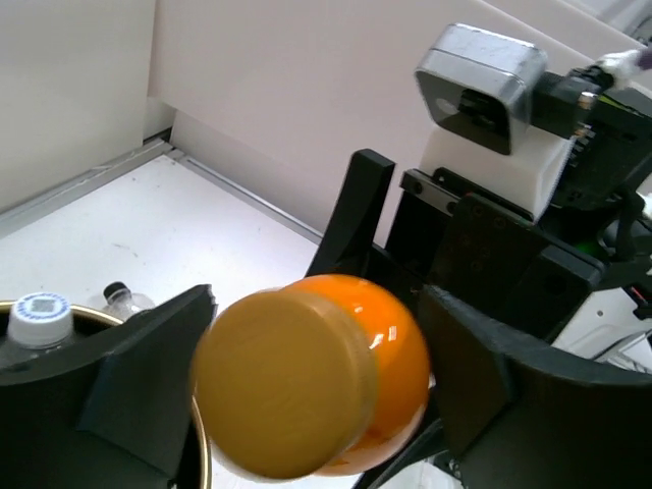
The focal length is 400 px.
If I drew a straight line from point <438, 219> to point <615, 219>, how long would it be in millimetres? No need to be exact. 124mm
Judging by depth only, is point <438, 219> nearer to the viewer than point <150, 78>? yes
how far away is the white-blue label at <41, 316> from the camera in this shot
(Unit: millimetres) No need to be exact. 227mm
What's the distance to the dark cap at <114, 289> from the camera position in millimetres? No need to be exact. 537mm
